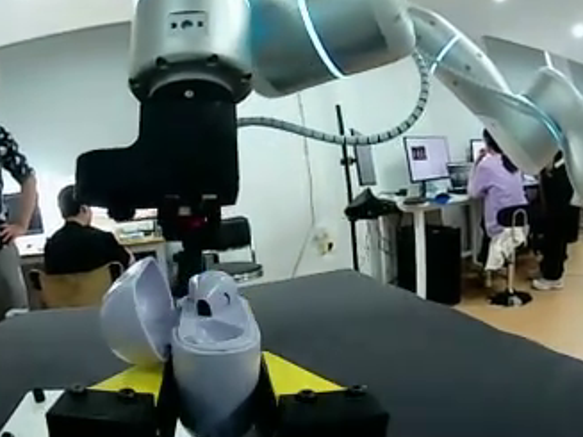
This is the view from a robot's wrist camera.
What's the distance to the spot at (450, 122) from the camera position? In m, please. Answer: 3.17 m
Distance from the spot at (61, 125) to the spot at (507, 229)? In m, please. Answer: 3.23 m
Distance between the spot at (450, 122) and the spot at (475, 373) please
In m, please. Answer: 3.33 m
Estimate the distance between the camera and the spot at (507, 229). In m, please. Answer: 2.01 m
